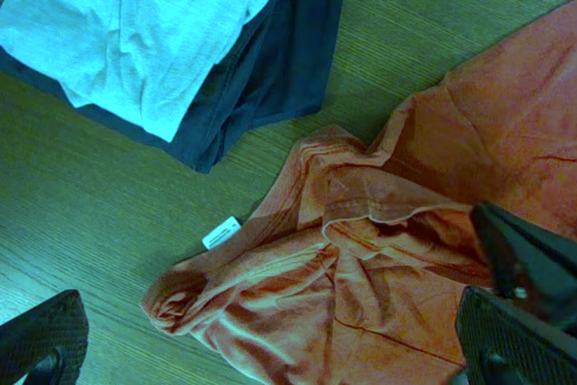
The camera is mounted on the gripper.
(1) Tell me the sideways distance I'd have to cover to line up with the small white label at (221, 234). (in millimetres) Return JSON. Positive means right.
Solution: {"right_mm": -45}
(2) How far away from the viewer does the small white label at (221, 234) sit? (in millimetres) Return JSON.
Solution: {"value_mm": 314}
